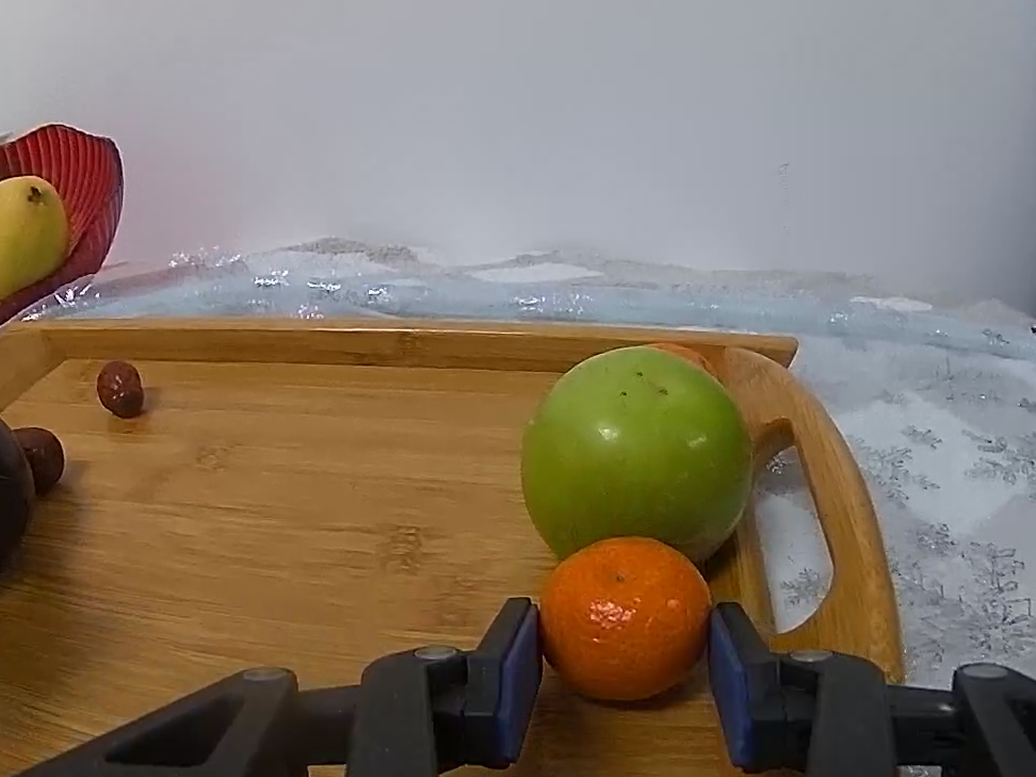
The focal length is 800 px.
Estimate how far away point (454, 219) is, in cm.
61.4
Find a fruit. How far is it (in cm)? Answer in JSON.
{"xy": [636, 444], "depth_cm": 18.1}
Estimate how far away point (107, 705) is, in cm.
15.1
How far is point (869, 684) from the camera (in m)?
0.089
